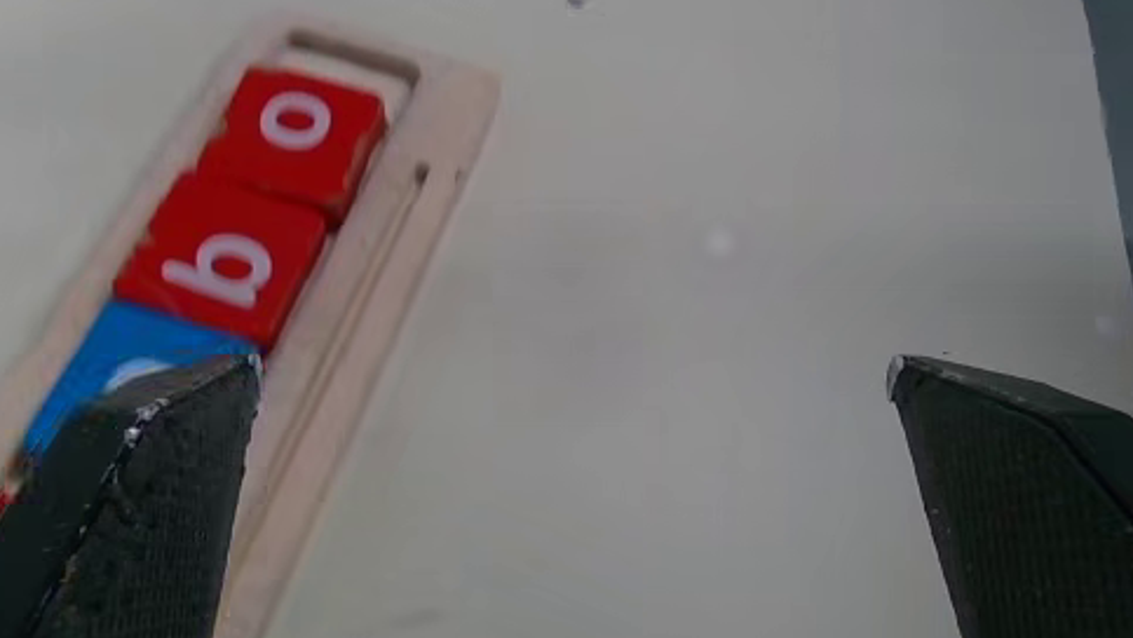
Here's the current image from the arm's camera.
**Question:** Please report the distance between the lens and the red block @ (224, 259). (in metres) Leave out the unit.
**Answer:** 0.176

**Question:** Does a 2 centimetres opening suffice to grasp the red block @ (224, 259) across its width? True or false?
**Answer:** false

